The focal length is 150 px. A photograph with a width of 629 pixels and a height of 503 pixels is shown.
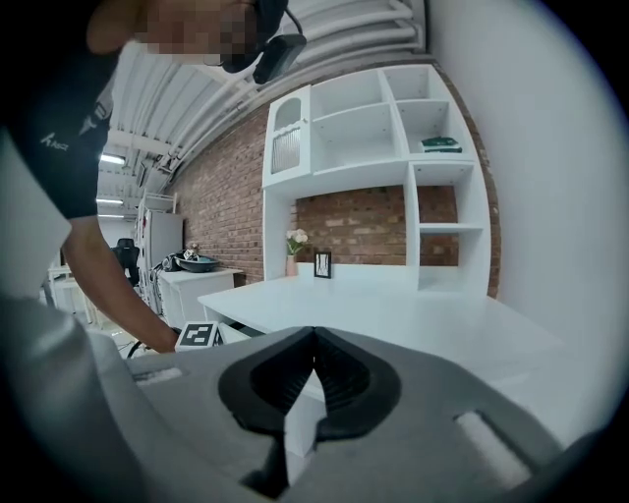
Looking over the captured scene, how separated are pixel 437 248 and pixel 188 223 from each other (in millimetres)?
3023

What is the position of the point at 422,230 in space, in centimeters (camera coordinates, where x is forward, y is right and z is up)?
(52.3, 43.4, 8.0)

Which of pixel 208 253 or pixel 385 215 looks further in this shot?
pixel 208 253

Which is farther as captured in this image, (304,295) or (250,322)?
(304,295)

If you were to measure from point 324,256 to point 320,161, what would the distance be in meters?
0.54

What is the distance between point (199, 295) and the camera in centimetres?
93.6

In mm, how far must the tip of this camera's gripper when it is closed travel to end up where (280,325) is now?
259

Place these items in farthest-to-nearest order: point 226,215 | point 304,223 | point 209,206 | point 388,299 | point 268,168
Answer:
point 209,206, point 226,215, point 304,223, point 268,168, point 388,299

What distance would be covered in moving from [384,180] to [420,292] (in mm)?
554

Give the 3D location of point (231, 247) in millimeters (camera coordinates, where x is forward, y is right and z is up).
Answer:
(1419, -868, 32)

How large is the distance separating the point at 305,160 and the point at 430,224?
605 mm

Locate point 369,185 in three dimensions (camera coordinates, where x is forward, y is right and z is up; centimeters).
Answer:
(74.9, 29.6, 35.7)

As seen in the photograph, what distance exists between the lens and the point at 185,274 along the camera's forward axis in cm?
98.6

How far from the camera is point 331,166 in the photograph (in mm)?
855

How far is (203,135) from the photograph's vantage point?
4.850 feet

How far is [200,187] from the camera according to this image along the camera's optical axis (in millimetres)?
1763

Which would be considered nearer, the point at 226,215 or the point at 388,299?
the point at 388,299

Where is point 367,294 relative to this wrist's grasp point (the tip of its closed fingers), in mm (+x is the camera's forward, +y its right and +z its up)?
(437, 208, -118)

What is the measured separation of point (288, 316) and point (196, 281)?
0.99 m

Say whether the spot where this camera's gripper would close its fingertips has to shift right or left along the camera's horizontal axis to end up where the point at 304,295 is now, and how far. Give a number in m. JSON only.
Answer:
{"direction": "left", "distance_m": 0.035}

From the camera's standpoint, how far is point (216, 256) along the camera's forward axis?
5.098 ft

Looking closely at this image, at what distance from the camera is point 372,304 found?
44.0 centimetres

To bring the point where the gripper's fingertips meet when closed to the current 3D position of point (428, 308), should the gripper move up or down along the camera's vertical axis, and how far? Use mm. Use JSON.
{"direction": "down", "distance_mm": 120}

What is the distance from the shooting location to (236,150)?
1397 millimetres

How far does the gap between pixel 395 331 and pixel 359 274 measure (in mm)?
543

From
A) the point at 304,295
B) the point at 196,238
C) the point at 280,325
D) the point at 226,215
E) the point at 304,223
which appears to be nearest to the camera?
the point at 280,325

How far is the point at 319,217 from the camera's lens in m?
0.99
